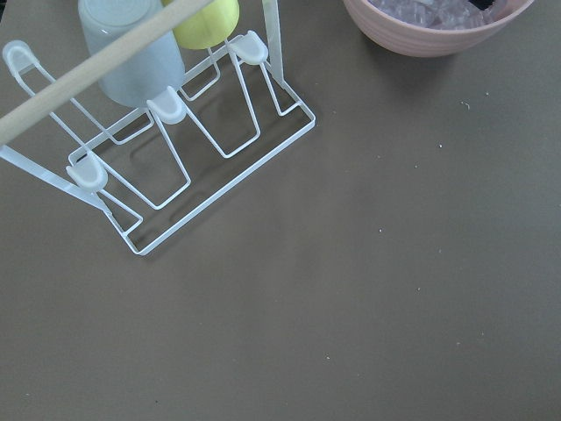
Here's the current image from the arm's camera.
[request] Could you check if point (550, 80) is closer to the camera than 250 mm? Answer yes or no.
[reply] no
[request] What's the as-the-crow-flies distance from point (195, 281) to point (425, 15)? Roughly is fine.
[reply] 343 mm
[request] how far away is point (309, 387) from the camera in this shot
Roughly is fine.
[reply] 375 mm
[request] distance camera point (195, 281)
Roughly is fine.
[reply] 400 mm
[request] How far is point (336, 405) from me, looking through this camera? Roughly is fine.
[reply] 371 mm
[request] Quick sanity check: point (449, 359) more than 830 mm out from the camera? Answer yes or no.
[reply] no
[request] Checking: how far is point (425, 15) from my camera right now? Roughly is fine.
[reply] 395 mm
